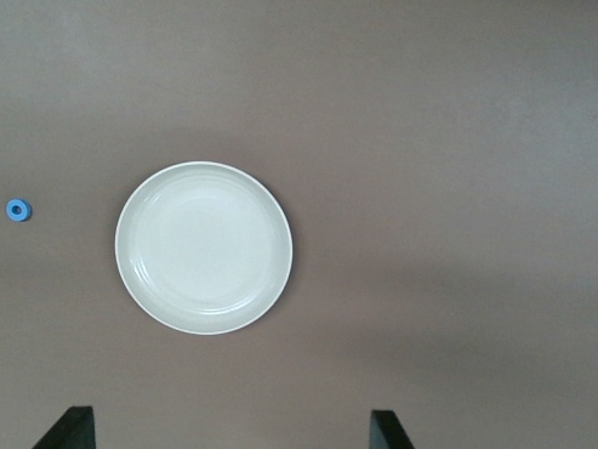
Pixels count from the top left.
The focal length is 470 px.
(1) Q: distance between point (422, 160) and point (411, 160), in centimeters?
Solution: The Euclidean distance from point (422, 160) to point (411, 160) measures 1.2 cm.
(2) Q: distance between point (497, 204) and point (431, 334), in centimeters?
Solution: The Euclidean distance from point (497, 204) to point (431, 334) measures 17.1 cm.
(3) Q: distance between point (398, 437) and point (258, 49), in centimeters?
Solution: The Euclidean distance from point (398, 437) to point (258, 49) measures 46.1 cm.
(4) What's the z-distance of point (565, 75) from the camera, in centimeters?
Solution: In camera coordinates, point (565, 75) has a depth of 52.9 cm.
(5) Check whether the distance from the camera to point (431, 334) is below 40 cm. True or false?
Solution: false
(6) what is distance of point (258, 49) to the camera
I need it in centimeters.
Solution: Relative to the camera, point (258, 49) sits at a depth of 51.0 cm.
